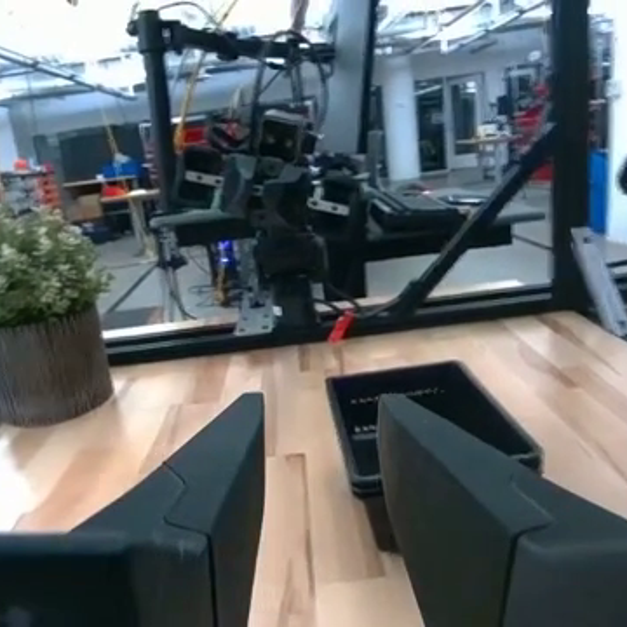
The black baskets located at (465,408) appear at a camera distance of 42.5 cm.
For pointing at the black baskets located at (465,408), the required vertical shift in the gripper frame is down.
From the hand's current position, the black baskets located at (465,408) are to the right.
